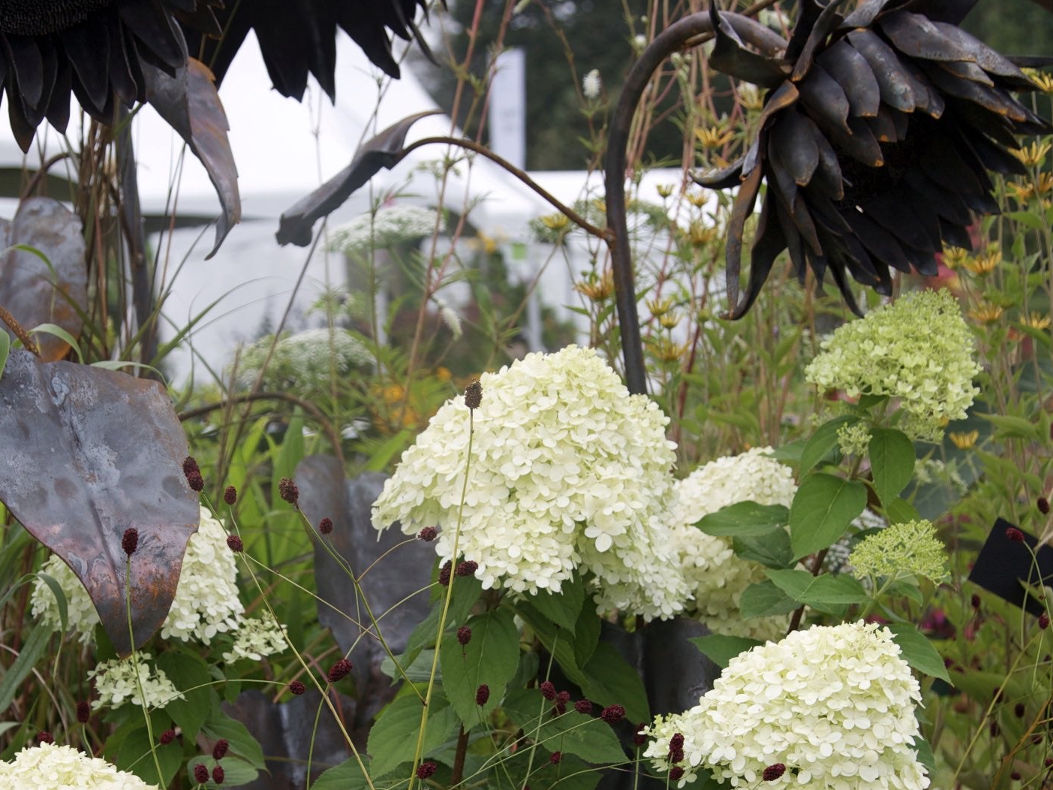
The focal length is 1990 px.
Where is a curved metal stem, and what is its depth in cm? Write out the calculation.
Position in the image: (620, 162)
Opposite edges: (629, 391), (689, 10)
Apparent size = √((689 − 629)² + (391 − 10)²) = 386 px
True size ≈ 31.2 cm
Depth = focal length × true size ÷ apparent size = 1990 × 31.2 ÷ 386 = 160.8 cm
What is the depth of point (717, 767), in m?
1.289
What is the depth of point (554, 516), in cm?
133.2
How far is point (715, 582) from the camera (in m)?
1.590
